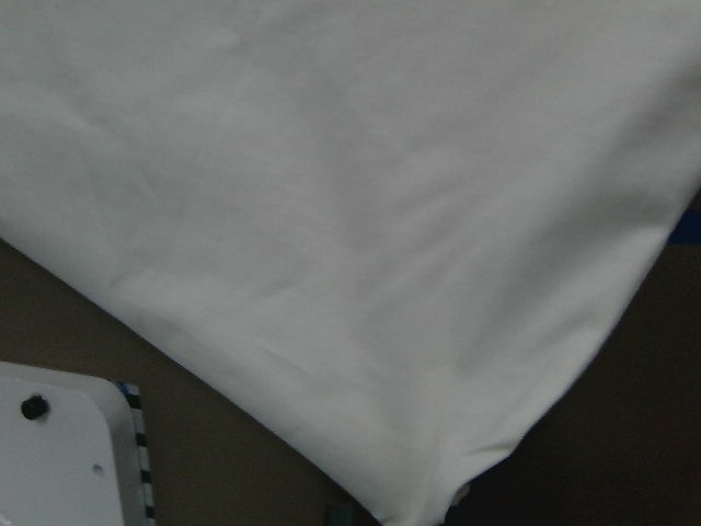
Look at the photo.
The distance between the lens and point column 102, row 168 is 20.5 centimeters.
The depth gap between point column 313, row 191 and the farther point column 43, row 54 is 2.7 centimeters.
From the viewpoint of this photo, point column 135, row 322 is 20.0 centimeters away.
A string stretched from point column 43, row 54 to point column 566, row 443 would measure 24.8 centimeters.
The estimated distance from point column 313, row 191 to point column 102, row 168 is 9.2 centimeters.
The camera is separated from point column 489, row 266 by 16.2 centimeters.
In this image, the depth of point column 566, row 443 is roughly 16.7 centimeters.
